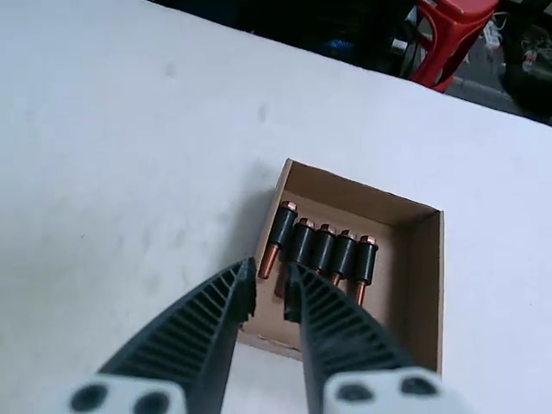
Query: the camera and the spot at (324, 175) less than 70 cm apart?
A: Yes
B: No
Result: A: Yes
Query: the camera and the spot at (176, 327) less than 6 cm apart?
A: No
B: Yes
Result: A: No
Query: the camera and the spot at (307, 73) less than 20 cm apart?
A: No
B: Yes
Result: A: No
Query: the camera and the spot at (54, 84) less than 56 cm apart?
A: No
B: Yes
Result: B: Yes
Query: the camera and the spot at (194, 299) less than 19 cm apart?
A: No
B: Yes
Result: B: Yes
